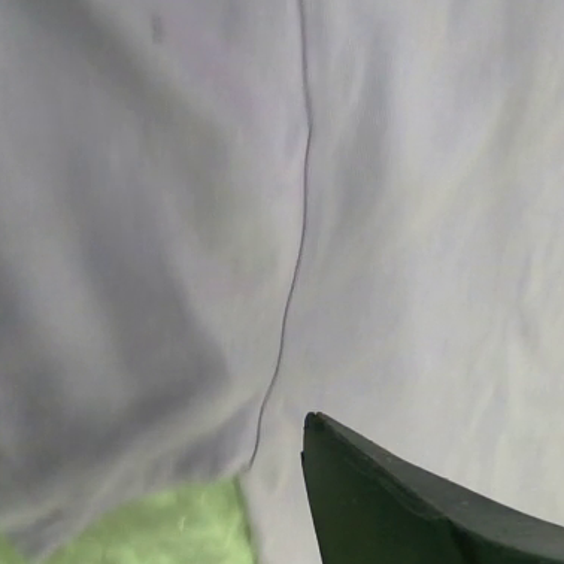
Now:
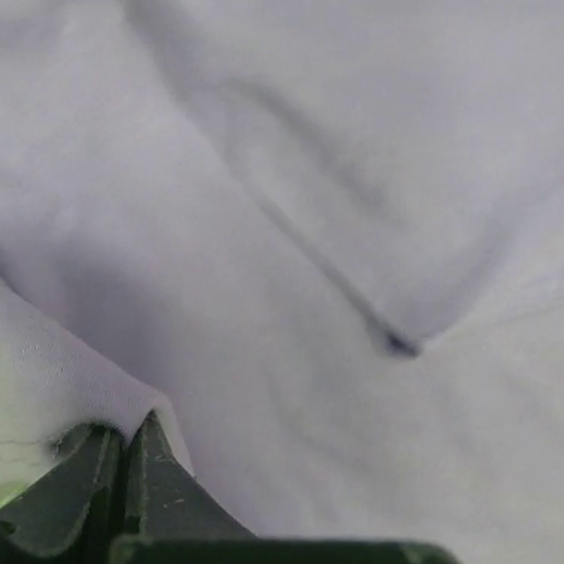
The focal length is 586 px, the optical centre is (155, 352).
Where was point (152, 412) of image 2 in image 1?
moved
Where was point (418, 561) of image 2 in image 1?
on the gripper
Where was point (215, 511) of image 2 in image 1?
on the gripper
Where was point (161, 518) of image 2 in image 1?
on the gripper
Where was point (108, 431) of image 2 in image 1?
on the gripper
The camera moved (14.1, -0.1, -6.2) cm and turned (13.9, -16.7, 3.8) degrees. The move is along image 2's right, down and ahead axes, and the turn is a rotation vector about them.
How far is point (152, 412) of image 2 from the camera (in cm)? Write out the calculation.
Same point in image 1: it moved, so can't triangulate
Depth by eye ≈ 14.4 cm
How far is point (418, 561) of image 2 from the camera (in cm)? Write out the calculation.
Same point in image 1: it moves with the camera, so can't triangulate
Depth by eye ≈ 3.3 cm
